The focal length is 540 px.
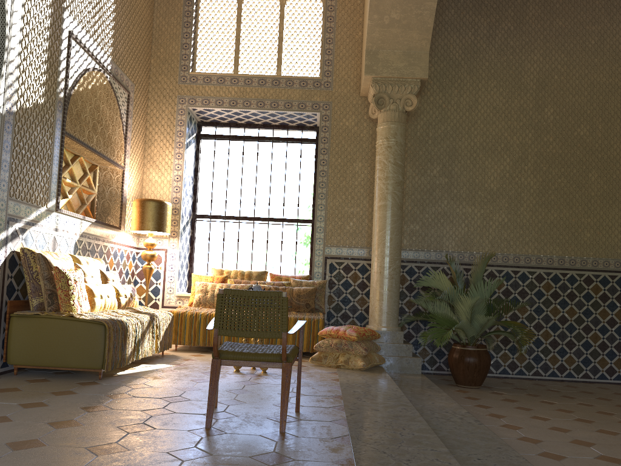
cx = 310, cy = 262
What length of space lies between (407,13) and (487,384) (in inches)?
276

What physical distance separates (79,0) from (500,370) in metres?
10.0

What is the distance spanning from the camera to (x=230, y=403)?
18.5 ft

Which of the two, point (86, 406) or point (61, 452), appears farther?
point (86, 406)

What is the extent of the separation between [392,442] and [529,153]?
8607 millimetres

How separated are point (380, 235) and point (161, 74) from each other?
5.80m

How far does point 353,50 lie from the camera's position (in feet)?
37.3

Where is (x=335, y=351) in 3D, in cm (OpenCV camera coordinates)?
(40, 143, 873)

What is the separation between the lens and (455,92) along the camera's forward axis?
11.3 meters

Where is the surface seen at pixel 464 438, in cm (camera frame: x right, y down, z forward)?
(155, 177, 542)

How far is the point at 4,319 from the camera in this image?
6624mm

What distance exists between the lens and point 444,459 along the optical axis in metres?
4.08

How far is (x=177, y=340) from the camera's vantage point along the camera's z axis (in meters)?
9.80

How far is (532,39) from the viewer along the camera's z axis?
11294 millimetres

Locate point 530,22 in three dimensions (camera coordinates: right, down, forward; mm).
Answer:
(4633, -5061, 11316)

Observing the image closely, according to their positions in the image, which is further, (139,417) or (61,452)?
(139,417)

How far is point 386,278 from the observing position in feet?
33.4

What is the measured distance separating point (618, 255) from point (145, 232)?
9641 mm

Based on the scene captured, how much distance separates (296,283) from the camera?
1068 centimetres

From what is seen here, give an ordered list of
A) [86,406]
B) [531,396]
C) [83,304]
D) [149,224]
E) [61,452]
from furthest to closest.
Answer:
[149,224], [531,396], [83,304], [86,406], [61,452]

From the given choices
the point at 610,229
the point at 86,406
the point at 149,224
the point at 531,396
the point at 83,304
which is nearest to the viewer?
the point at 86,406

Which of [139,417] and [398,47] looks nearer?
[139,417]

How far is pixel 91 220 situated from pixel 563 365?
30.9ft
